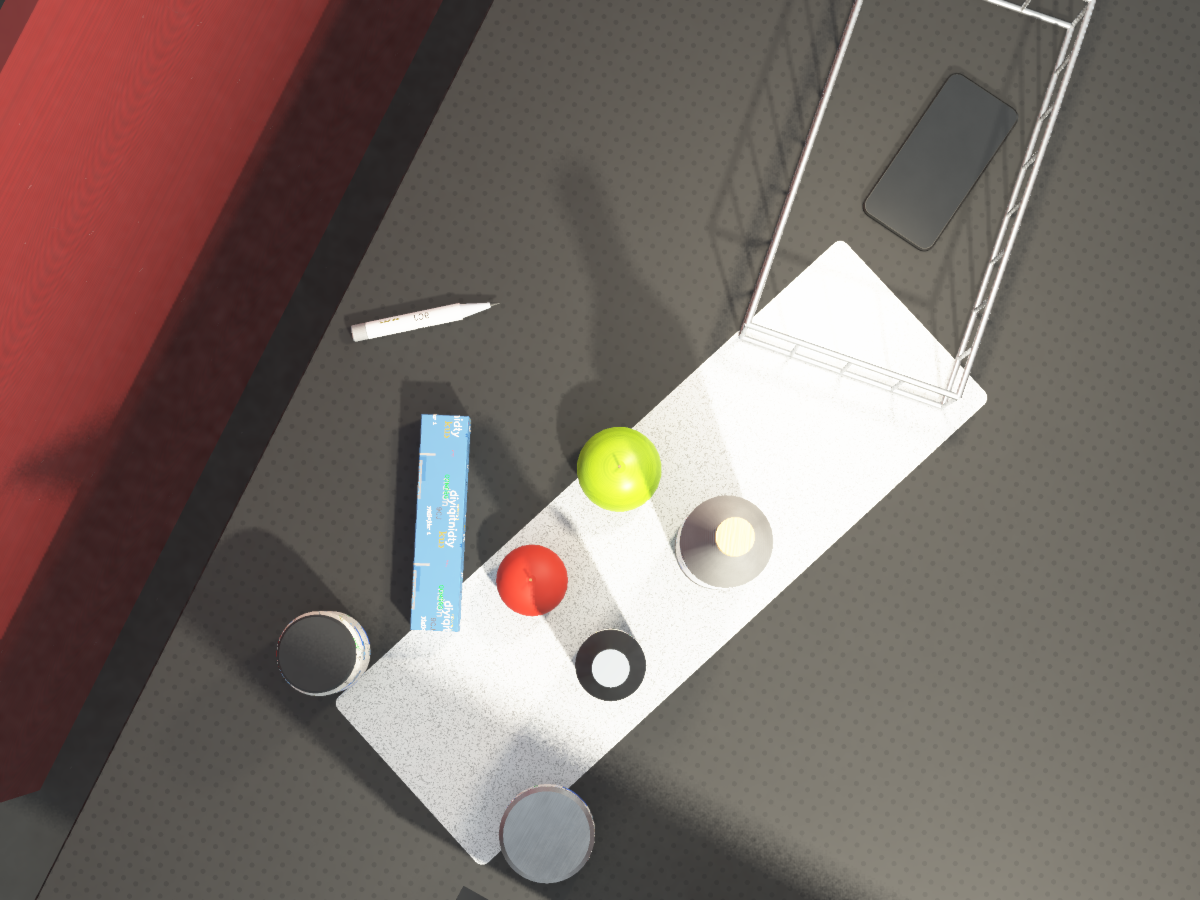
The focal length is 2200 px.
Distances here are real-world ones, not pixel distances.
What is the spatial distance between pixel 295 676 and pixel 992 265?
2.387 feet

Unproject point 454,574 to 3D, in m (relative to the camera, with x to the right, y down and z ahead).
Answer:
(-0.129, 0.111, 1.956)

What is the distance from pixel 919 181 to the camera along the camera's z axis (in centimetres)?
200.9

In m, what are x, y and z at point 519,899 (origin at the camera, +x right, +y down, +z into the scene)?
(-0.072, 0.403, 1.972)

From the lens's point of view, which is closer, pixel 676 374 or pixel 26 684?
pixel 676 374

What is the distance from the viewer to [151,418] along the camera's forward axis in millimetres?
2328

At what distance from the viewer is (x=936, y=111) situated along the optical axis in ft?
6.607

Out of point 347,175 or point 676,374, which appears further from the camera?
point 347,175

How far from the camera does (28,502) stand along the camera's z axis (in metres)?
2.029

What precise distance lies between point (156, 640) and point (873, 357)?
1095 millimetres

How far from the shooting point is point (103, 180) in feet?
5.874

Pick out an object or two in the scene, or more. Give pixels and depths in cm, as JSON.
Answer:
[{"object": "bottle", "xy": [610, 665], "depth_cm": 175.7}, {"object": "box", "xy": [440, 523], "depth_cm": 195.9}]

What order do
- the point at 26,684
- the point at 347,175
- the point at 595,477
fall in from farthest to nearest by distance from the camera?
the point at 347,175
the point at 26,684
the point at 595,477

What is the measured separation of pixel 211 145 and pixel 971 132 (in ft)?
2.308

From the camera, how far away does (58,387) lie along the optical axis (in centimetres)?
194.6

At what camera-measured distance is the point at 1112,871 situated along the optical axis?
1972mm

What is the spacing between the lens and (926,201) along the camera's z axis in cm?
200.8

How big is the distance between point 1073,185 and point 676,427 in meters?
0.427
